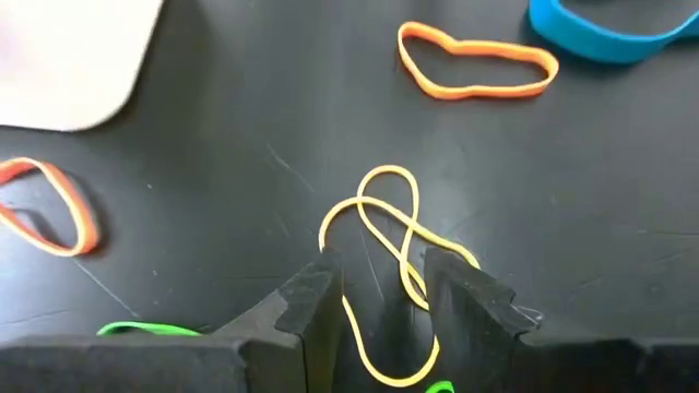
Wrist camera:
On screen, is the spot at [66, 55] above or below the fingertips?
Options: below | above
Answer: above
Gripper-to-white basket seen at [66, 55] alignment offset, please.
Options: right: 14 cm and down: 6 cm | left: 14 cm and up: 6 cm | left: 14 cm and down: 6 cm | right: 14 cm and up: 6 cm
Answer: left: 14 cm and up: 6 cm
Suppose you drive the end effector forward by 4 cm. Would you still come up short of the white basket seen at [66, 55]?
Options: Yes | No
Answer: Yes
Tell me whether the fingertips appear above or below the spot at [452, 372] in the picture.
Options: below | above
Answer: above
